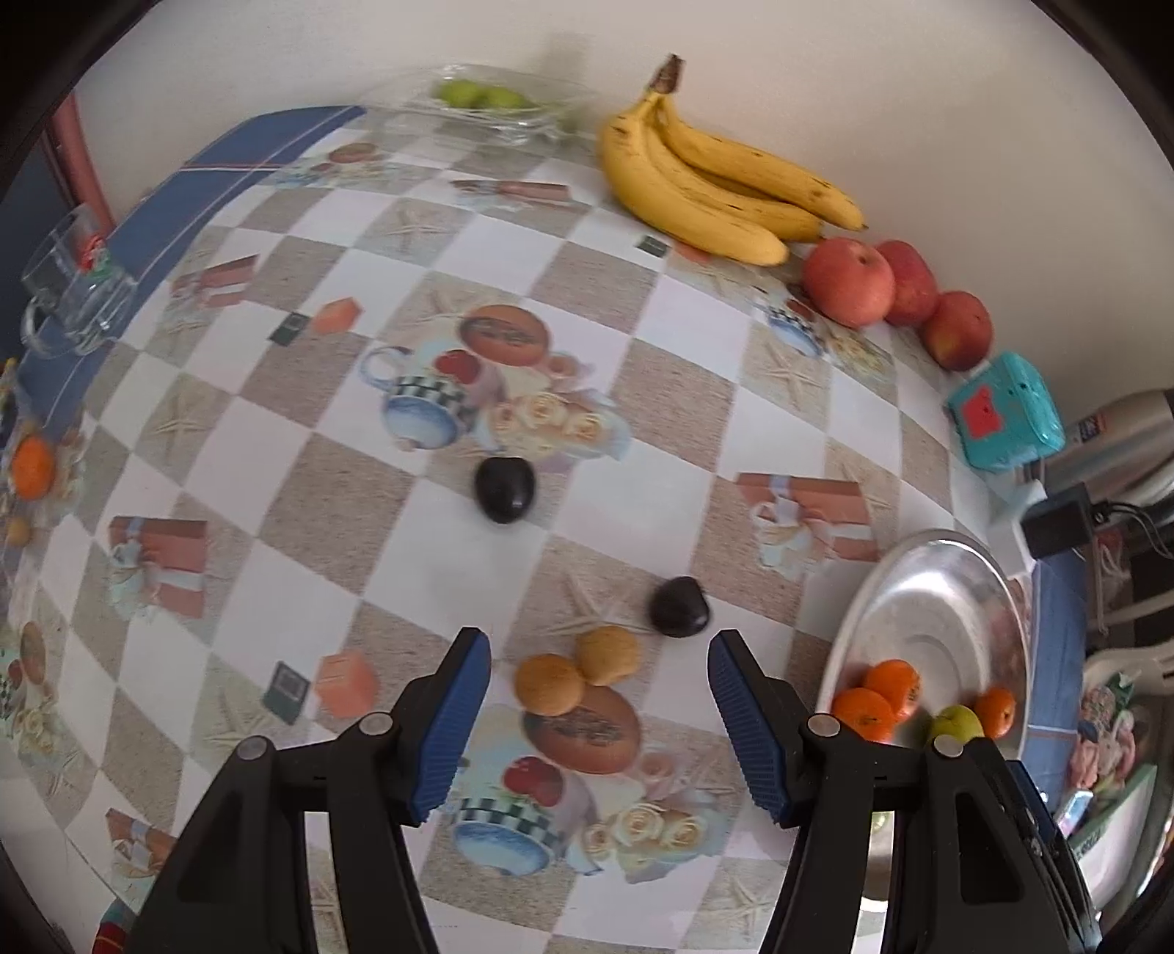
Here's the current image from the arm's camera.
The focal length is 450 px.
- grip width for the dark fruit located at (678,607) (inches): 1.1
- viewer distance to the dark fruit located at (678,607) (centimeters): 18.4
